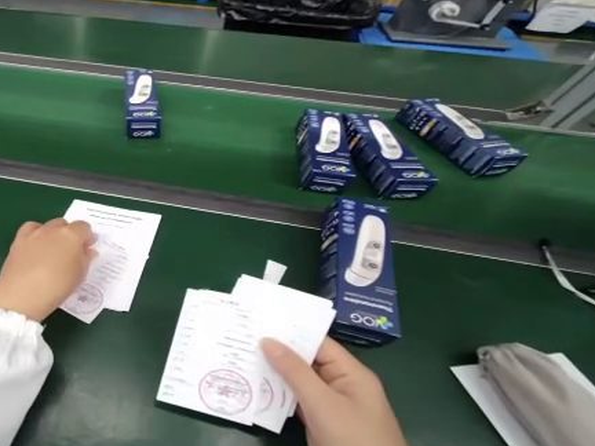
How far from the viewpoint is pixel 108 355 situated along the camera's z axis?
361 mm

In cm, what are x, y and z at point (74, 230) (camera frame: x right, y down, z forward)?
(-18.0, 1.5, 33.8)

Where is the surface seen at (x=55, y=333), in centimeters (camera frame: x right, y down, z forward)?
(-19.9, 13.2, 35.0)

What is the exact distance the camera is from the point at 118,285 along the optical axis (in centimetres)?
39.3

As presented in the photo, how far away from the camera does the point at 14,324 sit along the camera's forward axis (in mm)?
252

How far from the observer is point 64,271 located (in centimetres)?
30.7

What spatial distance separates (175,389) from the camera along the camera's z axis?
0.33 meters

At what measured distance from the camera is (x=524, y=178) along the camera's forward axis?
2.503ft

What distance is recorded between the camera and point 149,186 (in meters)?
0.47

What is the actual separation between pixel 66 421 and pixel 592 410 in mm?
367

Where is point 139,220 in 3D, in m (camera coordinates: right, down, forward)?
(-0.162, 0.002, 0.452)

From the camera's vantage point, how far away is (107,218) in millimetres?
439

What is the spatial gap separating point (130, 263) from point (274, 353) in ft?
0.54

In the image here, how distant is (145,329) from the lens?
1.255ft

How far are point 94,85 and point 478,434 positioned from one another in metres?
0.66
